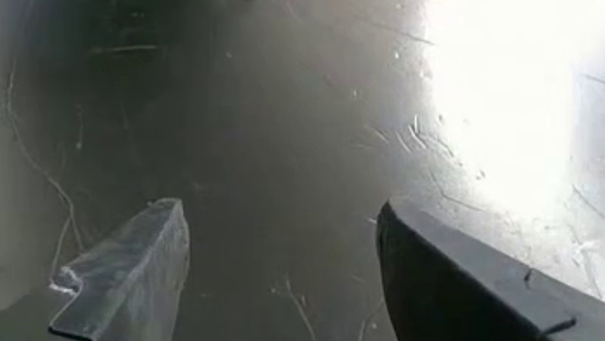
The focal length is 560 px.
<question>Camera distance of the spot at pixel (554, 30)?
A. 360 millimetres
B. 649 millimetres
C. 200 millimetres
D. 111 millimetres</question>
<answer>A.</answer>
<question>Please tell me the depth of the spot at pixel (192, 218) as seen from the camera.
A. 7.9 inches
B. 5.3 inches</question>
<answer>A.</answer>
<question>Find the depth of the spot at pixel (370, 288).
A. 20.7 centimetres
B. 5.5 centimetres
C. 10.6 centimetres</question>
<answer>A.</answer>
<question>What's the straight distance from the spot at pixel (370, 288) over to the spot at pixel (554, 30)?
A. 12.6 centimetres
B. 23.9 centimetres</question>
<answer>B.</answer>
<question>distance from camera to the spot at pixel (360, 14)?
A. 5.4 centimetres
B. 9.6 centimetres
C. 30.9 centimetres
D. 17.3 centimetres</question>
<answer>C.</answer>
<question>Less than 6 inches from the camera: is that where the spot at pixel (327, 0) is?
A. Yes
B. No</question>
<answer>B.</answer>
